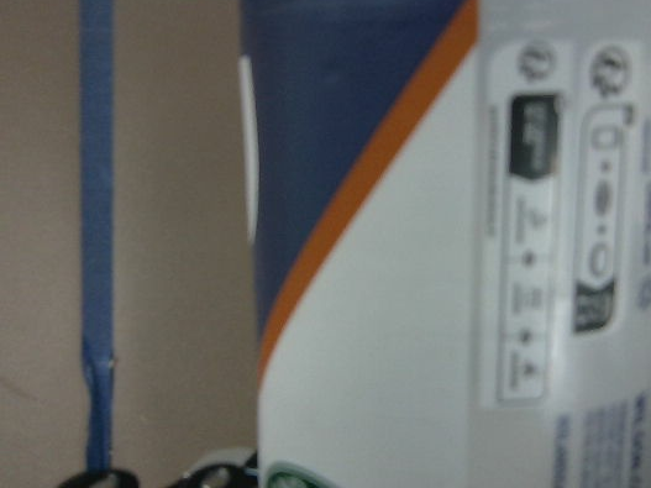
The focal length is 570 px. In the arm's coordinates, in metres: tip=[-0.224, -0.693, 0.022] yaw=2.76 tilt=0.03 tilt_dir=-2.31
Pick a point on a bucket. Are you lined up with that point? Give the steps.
Bucket: at (465, 62)
Going straight down, the gripper lands at: (436, 375)
Gap right in the picture ≈ -0.002 m
Gap up in the picture ≈ 0.081 m
Picture right, in the arm's axes = (cos(yaw), sin(yaw)) = (cos(2.76), sin(2.76)) = (-0.928, 0.372)
Picture up, in the arm's axes = (-sin(yaw), cos(yaw)) = (-0.372, -0.928)
Move = gap right · picture right + gap up · picture up = -0.002 · (-0.928, 0.372) + 0.081 · (-0.372, -0.928) = (-0.028, -0.076) m
New position = tip + move = (-0.224, -0.693) + (-0.028, -0.076) = (-0.252, -0.769) m
Distance to move = √((-0.028)² + (-0.076)²) = 0.081 m
Lined up (within 0.02 m)? 0.081 ≥ 0.02, so no
